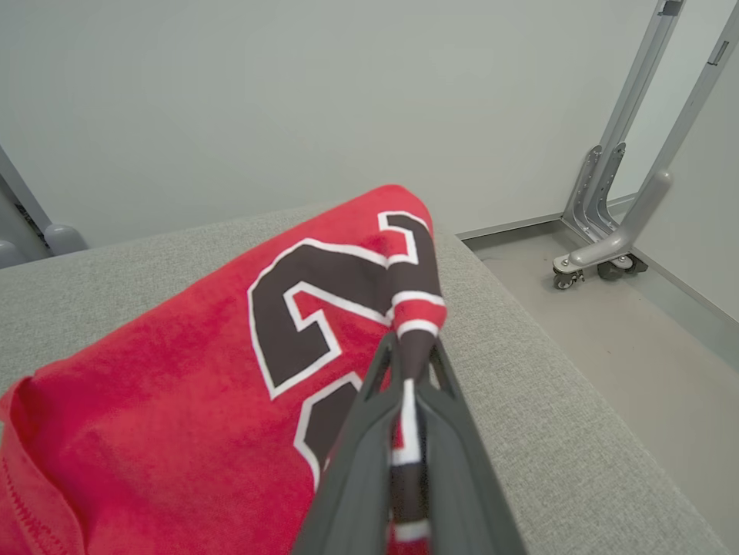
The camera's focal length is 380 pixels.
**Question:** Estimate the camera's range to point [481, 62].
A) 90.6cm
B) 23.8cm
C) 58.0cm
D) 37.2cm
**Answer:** C)

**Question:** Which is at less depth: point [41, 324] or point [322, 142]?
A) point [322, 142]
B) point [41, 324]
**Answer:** B)

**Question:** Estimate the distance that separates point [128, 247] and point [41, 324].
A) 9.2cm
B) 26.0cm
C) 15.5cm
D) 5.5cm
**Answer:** A)

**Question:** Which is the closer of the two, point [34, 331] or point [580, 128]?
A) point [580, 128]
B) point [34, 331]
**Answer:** B)

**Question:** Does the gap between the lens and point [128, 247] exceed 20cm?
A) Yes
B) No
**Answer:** A)

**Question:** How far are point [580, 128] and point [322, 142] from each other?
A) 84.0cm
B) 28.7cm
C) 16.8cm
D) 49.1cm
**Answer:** D)

